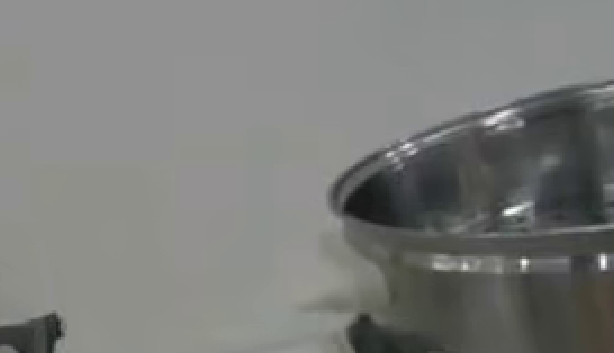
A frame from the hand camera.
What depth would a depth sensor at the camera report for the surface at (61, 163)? Roughly 71.1 centimetres
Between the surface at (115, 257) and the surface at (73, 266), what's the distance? Roughly 4.6 centimetres
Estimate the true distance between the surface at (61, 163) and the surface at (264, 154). Roughly 20.1 centimetres
